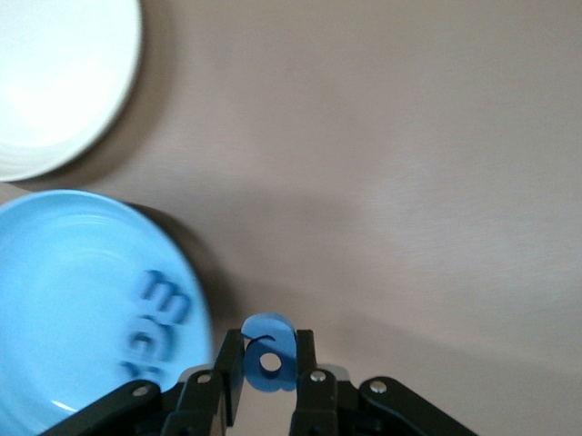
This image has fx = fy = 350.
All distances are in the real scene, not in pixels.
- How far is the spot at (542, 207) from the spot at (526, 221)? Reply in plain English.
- I'd say 1.3 cm.
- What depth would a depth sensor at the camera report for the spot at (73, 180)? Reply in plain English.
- Close to 25.6 cm.
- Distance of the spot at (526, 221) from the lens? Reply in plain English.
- That's 22.0 cm.
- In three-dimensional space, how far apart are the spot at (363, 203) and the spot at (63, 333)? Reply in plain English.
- I'd say 23.0 cm.
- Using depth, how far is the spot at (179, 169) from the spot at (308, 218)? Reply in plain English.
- Best guess: 9.7 cm.
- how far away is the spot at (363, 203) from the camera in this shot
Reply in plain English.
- The depth is 23.2 cm.
